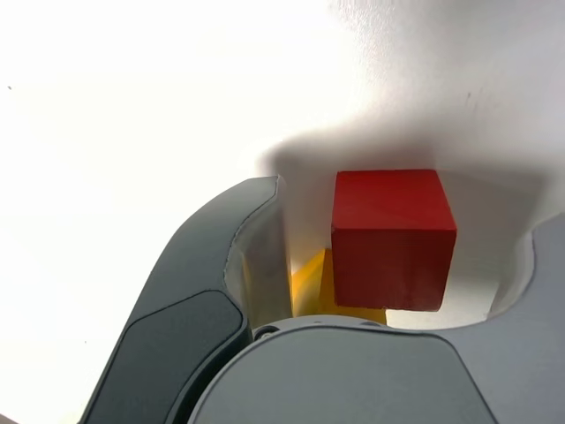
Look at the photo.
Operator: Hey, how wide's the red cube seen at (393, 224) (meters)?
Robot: 0.039 m.
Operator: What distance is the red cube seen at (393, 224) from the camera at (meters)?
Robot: 0.113 m.
